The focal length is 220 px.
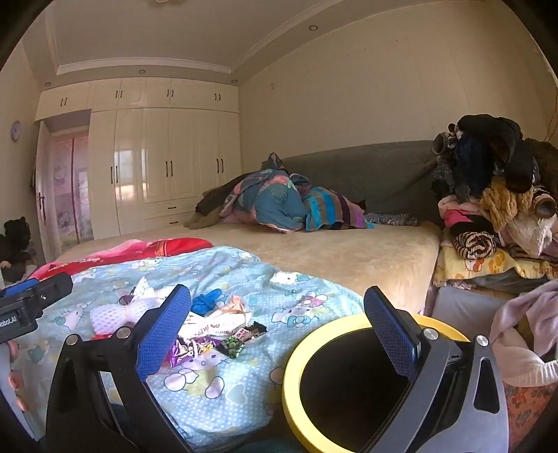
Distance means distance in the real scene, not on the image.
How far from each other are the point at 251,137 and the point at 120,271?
293.8cm

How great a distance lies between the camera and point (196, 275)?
57.6cm

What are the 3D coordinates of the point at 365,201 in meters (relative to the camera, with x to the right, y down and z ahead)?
(0.694, -0.214, 1.582)

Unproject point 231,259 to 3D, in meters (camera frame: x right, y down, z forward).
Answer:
(-0.151, 0.102, 0.684)

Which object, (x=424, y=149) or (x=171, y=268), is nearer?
(x=171, y=268)

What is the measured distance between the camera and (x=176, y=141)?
103.17 inches

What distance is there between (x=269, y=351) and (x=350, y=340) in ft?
0.410

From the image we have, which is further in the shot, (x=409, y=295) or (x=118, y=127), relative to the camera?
(x=118, y=127)

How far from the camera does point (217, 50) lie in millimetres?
2084

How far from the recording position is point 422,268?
65.2 cm

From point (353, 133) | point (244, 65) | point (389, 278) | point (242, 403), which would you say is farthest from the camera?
point (244, 65)

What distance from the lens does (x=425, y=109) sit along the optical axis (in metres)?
1.231

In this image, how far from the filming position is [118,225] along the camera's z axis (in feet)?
7.279

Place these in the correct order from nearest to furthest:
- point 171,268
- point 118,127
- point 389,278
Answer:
point 389,278
point 171,268
point 118,127

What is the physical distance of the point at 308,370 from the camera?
0.757 ft

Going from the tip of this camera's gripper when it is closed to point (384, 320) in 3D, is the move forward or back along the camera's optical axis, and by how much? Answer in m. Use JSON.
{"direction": "back", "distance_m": 0.043}

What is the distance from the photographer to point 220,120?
3.006 meters

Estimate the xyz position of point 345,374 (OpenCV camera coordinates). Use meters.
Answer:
(0.090, 0.193, 0.225)

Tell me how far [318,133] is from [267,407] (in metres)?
2.352

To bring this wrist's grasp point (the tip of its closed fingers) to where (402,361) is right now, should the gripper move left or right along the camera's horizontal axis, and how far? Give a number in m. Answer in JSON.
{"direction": "right", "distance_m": 0.049}

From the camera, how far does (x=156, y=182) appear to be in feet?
8.227

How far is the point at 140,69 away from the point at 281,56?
78.48 inches

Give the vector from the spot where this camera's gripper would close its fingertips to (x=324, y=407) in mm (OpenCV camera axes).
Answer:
(53, 170, 48)

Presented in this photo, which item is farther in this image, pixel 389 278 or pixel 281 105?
pixel 281 105

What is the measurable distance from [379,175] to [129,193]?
282.9cm

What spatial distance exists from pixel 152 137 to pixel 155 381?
3040 mm

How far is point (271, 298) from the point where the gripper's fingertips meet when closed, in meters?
0.317
